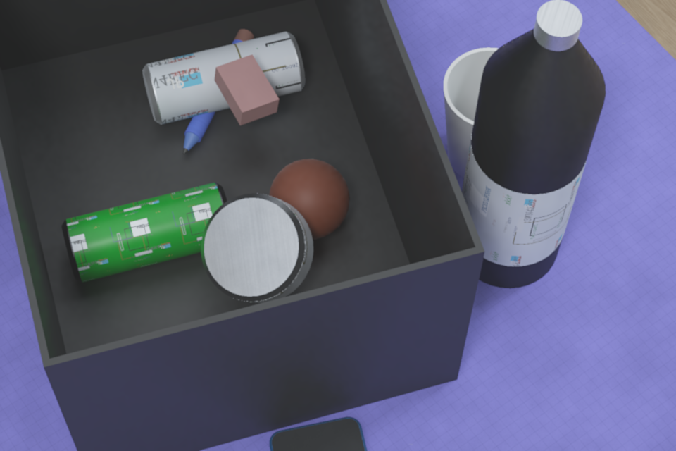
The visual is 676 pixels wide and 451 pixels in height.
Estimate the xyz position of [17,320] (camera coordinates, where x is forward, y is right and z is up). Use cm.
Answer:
(120.8, -26.1, -7.8)

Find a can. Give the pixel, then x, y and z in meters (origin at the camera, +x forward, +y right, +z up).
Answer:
[196, 72], at (1.261, -0.121, 0.130)

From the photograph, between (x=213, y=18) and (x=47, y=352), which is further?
(x=213, y=18)

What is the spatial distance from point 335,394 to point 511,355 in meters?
0.157

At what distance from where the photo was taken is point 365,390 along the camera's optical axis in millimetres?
1149

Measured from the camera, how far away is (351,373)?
1.112 metres

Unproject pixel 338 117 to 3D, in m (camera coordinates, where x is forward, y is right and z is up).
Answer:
(1.304, 0.000, 0.095)

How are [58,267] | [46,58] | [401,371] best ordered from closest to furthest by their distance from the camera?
[401,371] < [58,267] < [46,58]

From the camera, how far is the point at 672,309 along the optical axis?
48.07 inches

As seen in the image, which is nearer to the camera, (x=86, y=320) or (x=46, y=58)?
(x=86, y=320)

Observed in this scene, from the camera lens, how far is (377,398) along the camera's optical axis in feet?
3.846

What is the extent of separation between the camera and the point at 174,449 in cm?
113.8

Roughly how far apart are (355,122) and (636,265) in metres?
0.272

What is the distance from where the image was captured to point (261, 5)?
4.436 ft

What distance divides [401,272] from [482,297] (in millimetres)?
250

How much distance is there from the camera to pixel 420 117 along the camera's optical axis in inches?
41.84

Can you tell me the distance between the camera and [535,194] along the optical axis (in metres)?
1.092

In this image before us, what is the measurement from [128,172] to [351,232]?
20.0 centimetres
